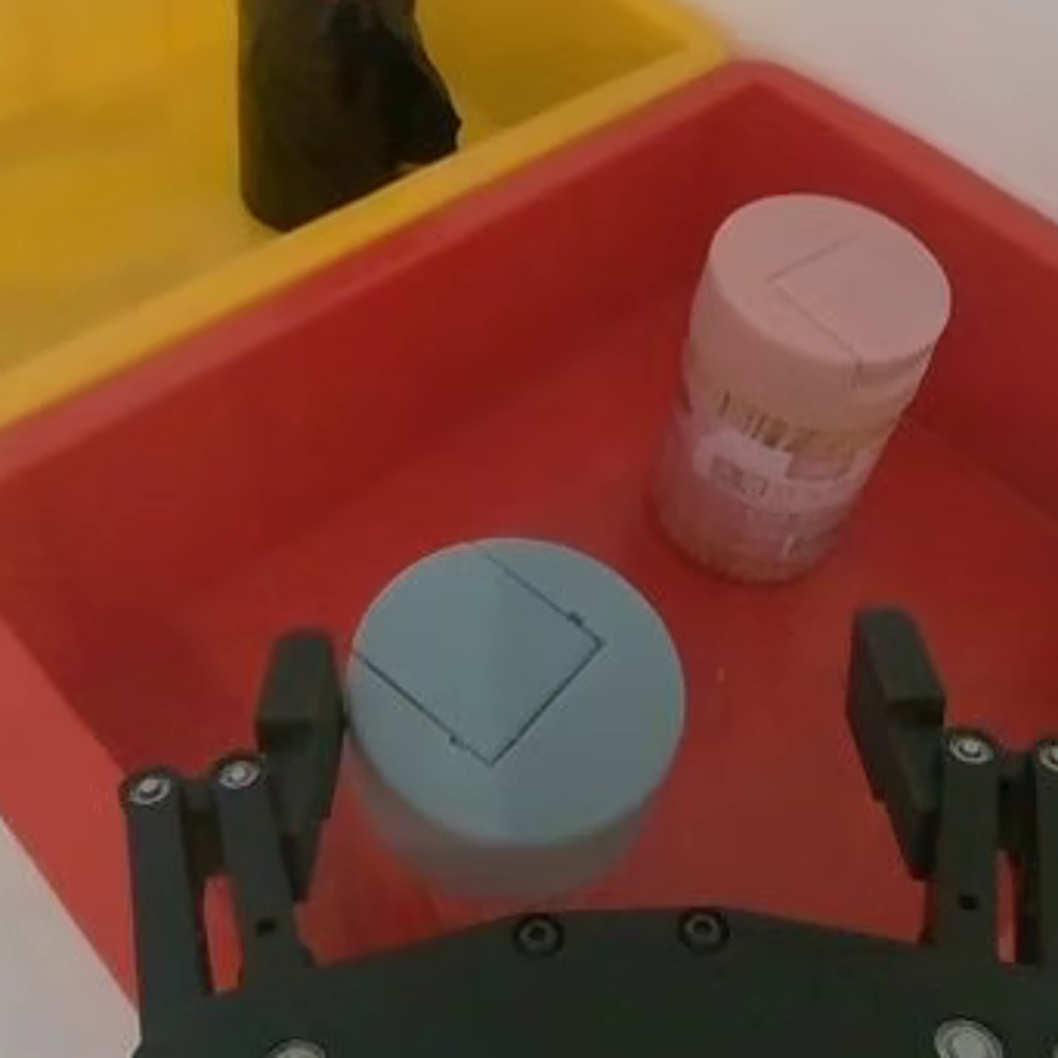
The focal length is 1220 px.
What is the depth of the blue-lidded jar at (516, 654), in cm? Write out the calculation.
Physical size ≈ 4.6 cm
Edge pixels: (516, 539), (516, 852)
Apparent size = 852 - 539 = 313 px
Distance from the camera = focal length · physical size / apparent size = 1220 · 4.6 / 313 = 17.9 cm
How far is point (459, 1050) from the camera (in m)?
0.104
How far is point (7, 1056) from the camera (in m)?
0.210
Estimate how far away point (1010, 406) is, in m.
0.300
